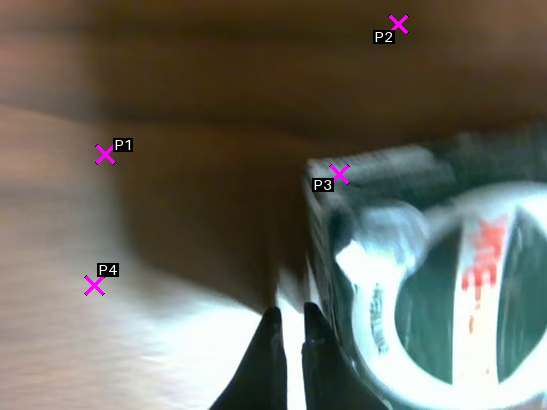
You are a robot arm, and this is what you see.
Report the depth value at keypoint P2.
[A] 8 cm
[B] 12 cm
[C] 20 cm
[A] 8 cm
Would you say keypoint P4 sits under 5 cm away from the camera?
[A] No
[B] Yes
[A] No
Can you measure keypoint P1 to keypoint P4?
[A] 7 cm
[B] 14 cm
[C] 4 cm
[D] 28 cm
[C] 4 cm
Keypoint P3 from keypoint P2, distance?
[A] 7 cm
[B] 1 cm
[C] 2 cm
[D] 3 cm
[D] 3 cm
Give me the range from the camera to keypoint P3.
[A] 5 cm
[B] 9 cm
[B] 9 cm
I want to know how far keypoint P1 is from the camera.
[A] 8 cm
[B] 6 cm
[A] 8 cm
